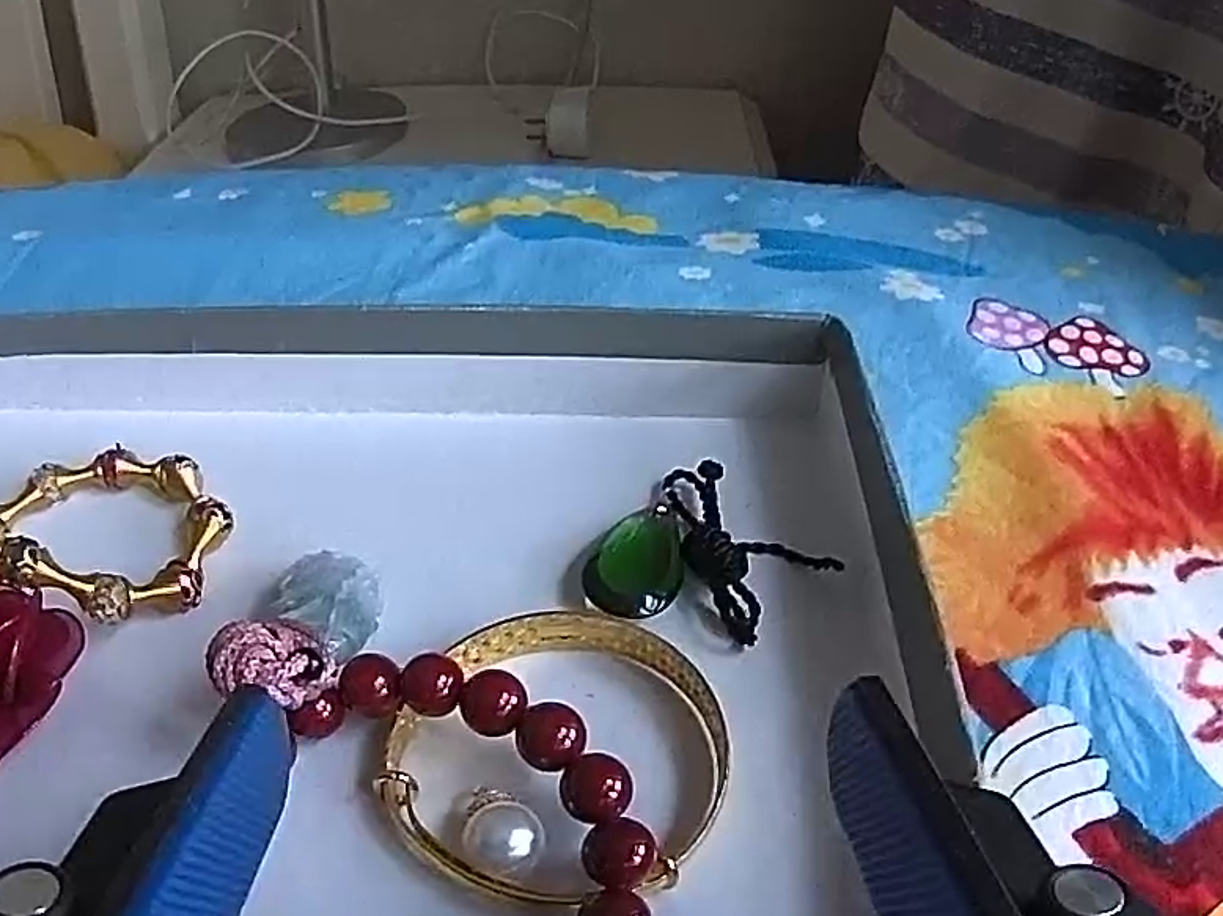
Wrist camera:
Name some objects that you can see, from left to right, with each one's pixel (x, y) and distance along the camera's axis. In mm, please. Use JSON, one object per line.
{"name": "light blue stone", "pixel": [338, 596], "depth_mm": 183}
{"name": "pearl", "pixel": [367, 685], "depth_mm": 169}
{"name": "pearl", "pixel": [431, 684], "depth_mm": 168}
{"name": "pearl", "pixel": [492, 701], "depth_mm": 164}
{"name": "pearl", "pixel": [499, 833], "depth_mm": 155}
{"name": "gold bangle", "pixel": [549, 632], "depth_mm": 188}
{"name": "pearl", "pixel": [549, 736], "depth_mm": 159}
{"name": "pearl", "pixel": [594, 787], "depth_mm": 152}
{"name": "pearl", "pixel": [621, 852], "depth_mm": 145}
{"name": "green pendant", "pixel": [635, 571], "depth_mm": 199}
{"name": "white bedside table", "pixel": [653, 129], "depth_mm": 739}

